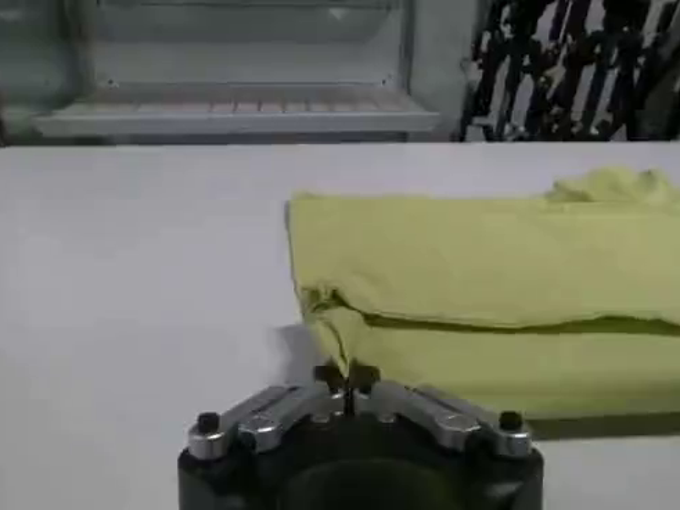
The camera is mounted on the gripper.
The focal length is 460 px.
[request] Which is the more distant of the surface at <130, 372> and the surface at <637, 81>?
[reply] My answer is the surface at <637, 81>.
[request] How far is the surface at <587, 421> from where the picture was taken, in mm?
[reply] The surface at <587, 421> sits about 224 mm away.
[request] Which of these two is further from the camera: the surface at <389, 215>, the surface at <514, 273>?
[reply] The surface at <389, 215>, it's more distant.
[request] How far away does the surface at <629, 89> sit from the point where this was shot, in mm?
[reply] 1346 mm, roughly.
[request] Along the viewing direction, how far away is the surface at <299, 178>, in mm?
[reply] Approximately 505 mm.
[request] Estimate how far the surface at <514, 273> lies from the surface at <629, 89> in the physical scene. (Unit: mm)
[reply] That's roughly 1337 mm.
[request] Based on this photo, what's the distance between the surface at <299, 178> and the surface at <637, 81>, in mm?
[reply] Roughly 1417 mm in a straight line.
